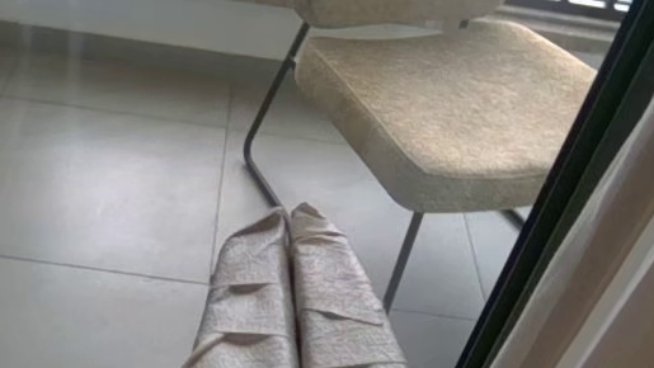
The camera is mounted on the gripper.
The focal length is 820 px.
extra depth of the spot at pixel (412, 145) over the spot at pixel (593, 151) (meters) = 0.75
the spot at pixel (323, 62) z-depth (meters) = 1.64
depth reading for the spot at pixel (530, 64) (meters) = 1.76
